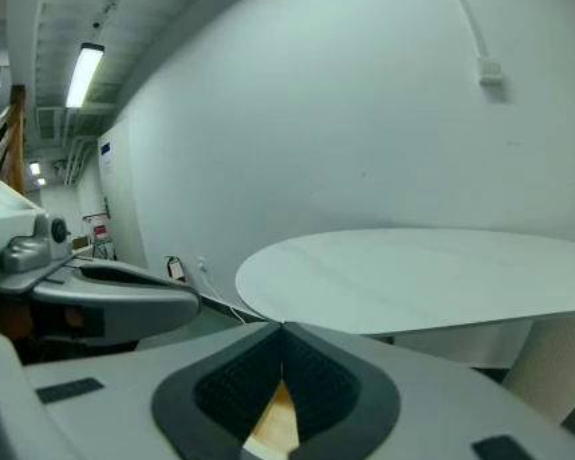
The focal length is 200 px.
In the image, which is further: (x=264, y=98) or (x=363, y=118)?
(x=264, y=98)

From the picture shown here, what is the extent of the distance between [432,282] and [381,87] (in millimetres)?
699

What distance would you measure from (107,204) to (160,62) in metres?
2.133

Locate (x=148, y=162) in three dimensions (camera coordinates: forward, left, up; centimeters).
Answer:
(162.8, 130.4, 62.4)

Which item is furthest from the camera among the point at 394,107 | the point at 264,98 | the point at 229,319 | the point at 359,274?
the point at 229,319

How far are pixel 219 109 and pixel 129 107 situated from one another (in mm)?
1646

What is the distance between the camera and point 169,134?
4.436 ft

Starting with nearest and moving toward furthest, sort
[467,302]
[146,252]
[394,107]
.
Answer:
[467,302] < [394,107] < [146,252]

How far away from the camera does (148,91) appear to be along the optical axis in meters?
1.434

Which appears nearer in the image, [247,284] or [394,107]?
[247,284]

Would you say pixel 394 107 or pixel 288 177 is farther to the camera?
pixel 288 177

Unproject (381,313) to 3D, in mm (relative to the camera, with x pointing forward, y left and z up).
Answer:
(278, -141, -126)

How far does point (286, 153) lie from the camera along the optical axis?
89.7 cm

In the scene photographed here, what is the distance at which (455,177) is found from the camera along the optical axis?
574 mm

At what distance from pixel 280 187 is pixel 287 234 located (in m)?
0.232

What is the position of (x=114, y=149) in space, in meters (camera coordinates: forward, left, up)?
(1.998, 2.182, 1.008)

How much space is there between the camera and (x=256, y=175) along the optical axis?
101.1 cm

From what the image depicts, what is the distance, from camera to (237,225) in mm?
1169

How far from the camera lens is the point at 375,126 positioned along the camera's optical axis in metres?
0.676

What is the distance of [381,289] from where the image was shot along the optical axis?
13.47 inches

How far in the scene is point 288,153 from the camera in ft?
2.922

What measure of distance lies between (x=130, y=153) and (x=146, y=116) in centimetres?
58.2

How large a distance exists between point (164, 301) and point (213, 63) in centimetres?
141.8
